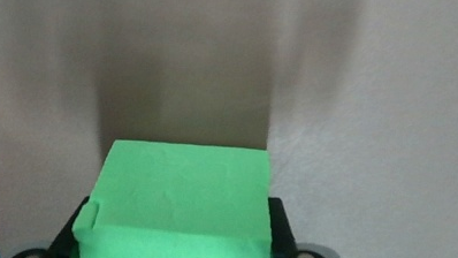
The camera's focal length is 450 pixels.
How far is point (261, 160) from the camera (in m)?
0.165
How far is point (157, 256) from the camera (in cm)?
12.8
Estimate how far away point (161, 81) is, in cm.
17.4
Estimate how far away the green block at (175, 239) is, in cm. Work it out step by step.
Physical size ≈ 5.5 cm
Edge pixels: (77, 239), (271, 239)
Size in pixels = 271 − 77 = 194 px
Depth = focal length × physical size ÷ size in pixels = 450 × 5.5 ÷ 194 = 12.8 cm
